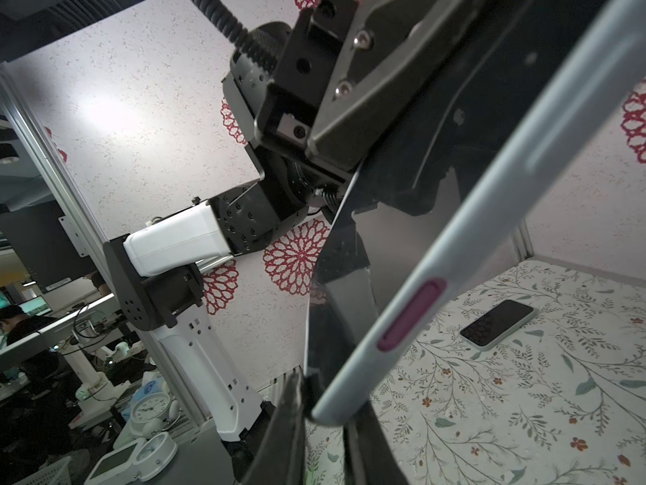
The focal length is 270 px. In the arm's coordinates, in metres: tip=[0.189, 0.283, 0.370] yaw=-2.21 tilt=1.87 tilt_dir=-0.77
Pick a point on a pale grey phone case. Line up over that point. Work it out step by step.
Pale grey phone case: at (529, 176)
Where the gripper would land: (324, 390)
Gap right in the picture: about 0.056 m
Gap up in the picture: about -0.045 m, after correcting for the viewing angle (in raw pixels, the point is above the landing spot)
Picture right, in the arm's axes = (cos(yaw), sin(yaw)) = (cos(-2.21), sin(-2.21)) = (-0.597, -0.803)
Picture up, in the arm's axes = (-sin(yaw), cos(yaw)) = (0.803, -0.597)
Move = gap right * picture right + gap up * picture up = 0.056 * (-0.597, -0.803) + (-0.045) * (0.803, -0.597) = (-0.070, -0.018) m
New position = tip + move = (0.189, 0.283) + (-0.070, -0.018) = (0.119, 0.265) m
Distance to move = sqrt((-0.070)^2 + (-0.018)^2) = 0.072 m
Lined up before the move (within 0.02 m)? 0.072 >= 0.02, so no
